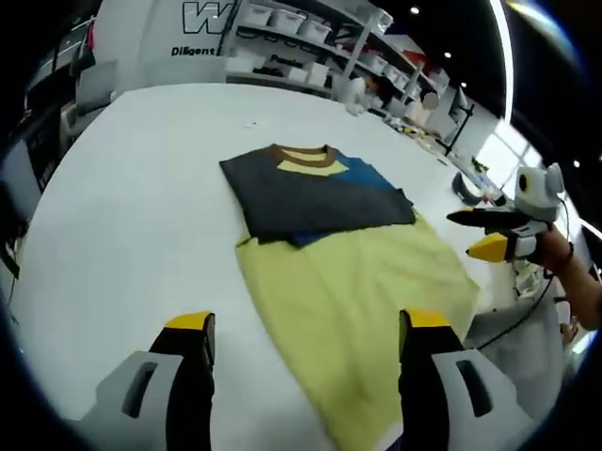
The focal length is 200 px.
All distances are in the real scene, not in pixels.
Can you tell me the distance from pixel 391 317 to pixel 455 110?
2218mm

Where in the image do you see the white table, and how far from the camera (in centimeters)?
[141,207], 17.5 centimeters

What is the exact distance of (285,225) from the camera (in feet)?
0.710

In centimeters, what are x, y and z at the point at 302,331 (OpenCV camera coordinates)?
(-0.3, 9.0, 15.3)

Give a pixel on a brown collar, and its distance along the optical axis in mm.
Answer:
(301, 153), 364 mm

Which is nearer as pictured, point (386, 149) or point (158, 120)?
point (158, 120)

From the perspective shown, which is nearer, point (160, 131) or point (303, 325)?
point (303, 325)

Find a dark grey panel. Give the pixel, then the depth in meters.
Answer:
(301,197), 0.267 meters

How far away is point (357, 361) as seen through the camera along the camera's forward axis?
145 mm

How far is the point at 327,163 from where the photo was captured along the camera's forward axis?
370 mm

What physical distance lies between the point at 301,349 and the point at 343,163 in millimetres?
354

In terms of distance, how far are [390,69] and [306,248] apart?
341.1 centimetres

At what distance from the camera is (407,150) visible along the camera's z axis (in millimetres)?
791

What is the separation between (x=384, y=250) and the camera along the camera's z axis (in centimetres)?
25.7

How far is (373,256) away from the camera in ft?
0.794

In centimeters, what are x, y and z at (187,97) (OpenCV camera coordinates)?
(-38.8, -42.2, 47.0)

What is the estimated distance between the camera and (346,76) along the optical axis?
1997 millimetres

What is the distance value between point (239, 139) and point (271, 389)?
0.383m

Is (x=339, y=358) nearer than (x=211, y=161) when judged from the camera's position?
Yes

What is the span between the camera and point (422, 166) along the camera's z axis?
698mm
